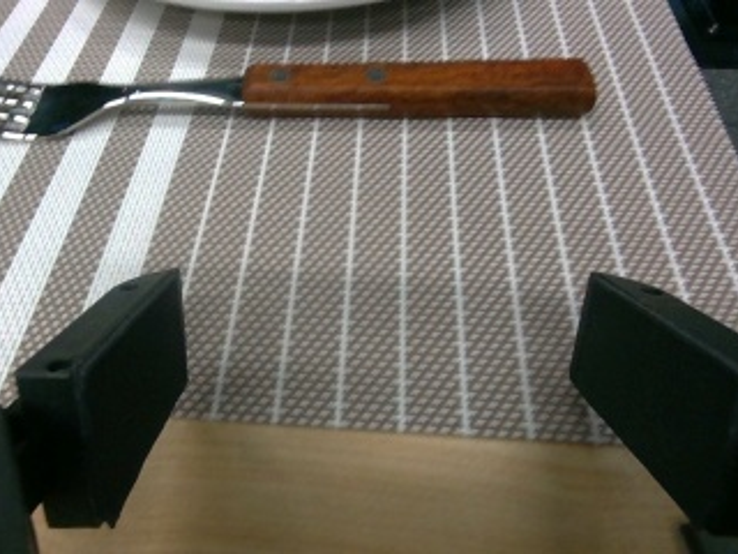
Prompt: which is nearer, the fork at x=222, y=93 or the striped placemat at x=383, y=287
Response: the striped placemat

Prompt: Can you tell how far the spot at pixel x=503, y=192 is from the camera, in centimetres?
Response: 13.3cm

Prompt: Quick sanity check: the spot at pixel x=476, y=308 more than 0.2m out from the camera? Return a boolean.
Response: false

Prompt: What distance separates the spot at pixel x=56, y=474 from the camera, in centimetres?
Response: 6.0cm

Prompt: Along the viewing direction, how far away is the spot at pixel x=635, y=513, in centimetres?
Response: 9.5cm

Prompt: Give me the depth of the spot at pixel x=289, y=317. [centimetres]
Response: 11.2cm

